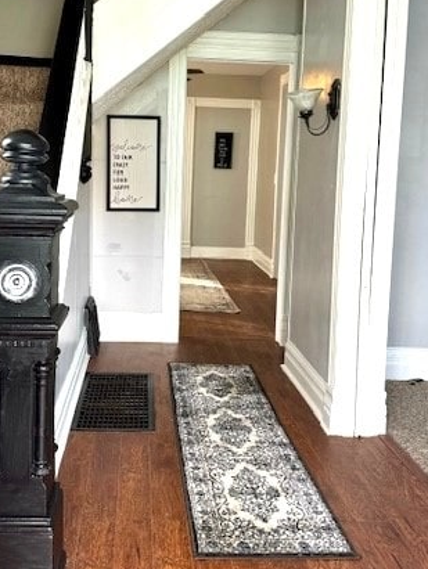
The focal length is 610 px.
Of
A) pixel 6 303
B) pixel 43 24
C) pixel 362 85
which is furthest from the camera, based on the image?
pixel 43 24

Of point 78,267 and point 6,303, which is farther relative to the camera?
point 78,267

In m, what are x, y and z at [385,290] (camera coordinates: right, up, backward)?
(0.80, -0.02, -2.90)

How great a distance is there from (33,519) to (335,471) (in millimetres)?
1385

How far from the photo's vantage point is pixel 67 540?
6.85ft

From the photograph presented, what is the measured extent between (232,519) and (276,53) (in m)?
2.97

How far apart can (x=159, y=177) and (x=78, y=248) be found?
3.51 feet

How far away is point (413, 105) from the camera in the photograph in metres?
3.66

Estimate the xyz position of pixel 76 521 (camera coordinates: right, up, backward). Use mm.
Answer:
(-481, -823, -2196)

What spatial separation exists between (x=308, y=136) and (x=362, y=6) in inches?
38.2

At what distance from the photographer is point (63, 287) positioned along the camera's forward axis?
242cm

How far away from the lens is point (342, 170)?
113 inches

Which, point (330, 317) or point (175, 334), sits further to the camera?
point (175, 334)

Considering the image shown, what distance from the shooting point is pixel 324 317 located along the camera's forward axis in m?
3.19

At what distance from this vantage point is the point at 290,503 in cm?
238

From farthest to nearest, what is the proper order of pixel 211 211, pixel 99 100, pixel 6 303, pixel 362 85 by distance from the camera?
pixel 211 211 > pixel 99 100 > pixel 362 85 > pixel 6 303

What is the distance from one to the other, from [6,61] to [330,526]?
309cm

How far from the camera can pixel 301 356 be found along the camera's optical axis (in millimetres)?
3603

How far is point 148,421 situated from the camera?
3.03m

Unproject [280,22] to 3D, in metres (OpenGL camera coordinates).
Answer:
(0.45, 1.75, -3.95)

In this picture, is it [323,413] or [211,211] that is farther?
[211,211]

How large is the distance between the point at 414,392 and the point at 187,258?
506cm

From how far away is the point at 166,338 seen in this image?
436cm
